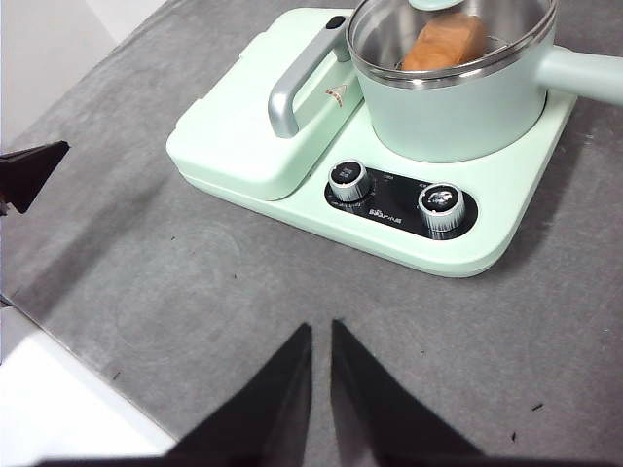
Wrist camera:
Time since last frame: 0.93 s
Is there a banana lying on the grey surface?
No, there isn't.
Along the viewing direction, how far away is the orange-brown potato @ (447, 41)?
33.3 cm
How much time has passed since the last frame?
0.93 s
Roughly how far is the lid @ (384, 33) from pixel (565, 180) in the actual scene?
20.6 cm
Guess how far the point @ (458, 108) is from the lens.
32.7 cm
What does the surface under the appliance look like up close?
It is dark grey with scattered small dark marks and scuffs.
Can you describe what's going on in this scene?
A pale mint-green cooking appliance with two control knobs sits on a scuffed grey surface. A matching pot with an orange-brown item inside stands on one side, next to a flat section with a raised handle. Dark gripper tips show at the bottom and left edges of the view.
